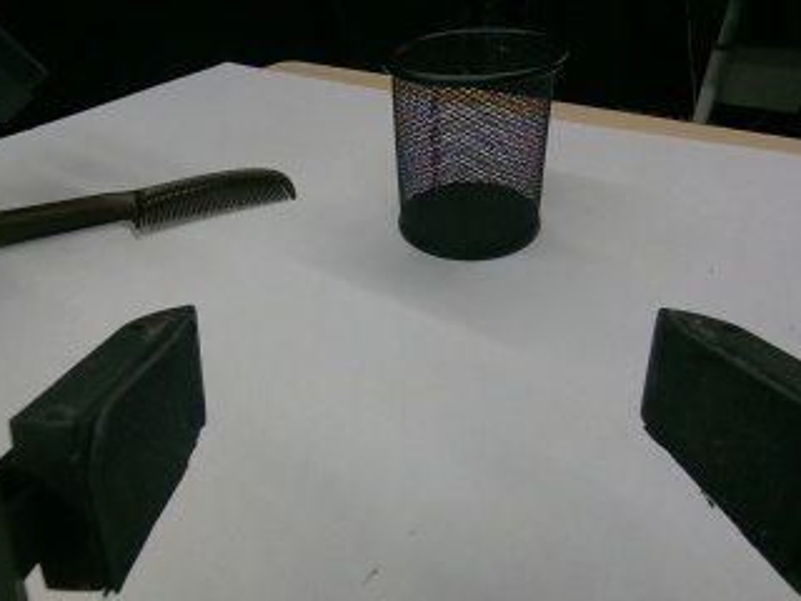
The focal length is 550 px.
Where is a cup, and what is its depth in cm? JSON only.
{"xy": [484, 159], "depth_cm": 26.1}
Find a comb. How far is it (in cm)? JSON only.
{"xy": [209, 194], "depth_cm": 36.8}
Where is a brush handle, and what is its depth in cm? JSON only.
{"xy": [11, 226], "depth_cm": 33.9}
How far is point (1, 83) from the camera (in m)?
0.27
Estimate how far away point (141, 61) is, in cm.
129.8
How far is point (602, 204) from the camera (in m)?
0.33
